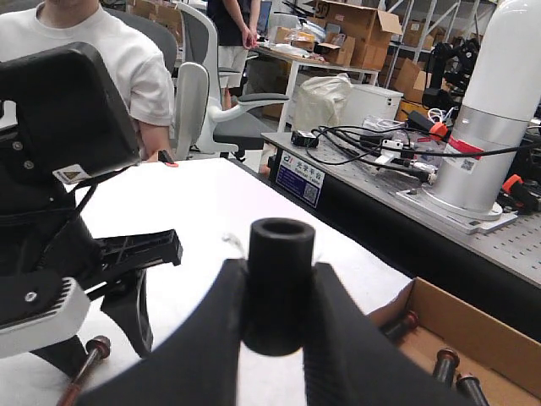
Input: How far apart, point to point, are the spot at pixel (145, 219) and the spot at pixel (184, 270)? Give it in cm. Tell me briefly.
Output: Roughly 12.1 centimetres in a straight line.
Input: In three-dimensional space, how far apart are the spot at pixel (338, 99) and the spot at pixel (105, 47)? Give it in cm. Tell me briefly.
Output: Approximately 258.2 centimetres.
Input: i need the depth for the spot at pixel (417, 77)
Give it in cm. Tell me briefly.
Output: 373.6 centimetres.
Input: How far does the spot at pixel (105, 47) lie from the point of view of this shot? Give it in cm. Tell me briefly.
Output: The spot at pixel (105, 47) sits about 84.1 centimetres away.
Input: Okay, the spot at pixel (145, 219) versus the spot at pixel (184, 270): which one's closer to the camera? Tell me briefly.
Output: The spot at pixel (184, 270) is closer.
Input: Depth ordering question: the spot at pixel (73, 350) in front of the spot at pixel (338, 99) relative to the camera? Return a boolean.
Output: True
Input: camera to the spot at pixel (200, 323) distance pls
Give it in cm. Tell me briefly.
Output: It's roughly 8.5 centimetres from the lens.
